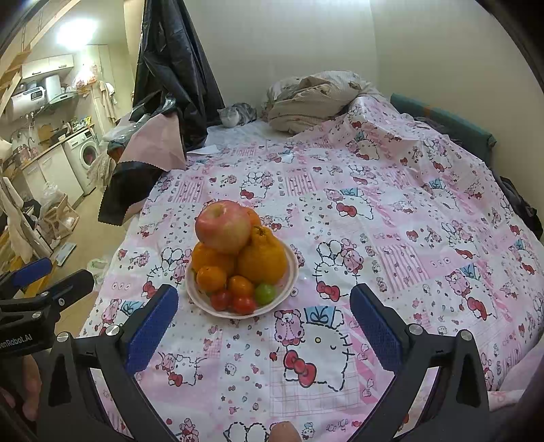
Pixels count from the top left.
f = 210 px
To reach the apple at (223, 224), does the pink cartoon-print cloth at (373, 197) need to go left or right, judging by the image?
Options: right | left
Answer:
left
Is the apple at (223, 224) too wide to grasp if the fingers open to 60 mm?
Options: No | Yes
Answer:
Yes
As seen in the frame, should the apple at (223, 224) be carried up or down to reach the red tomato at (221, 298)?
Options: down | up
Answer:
down
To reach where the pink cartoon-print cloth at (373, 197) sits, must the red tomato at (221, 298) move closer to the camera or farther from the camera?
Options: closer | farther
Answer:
farther
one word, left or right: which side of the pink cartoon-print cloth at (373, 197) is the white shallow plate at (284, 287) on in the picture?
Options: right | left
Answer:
left
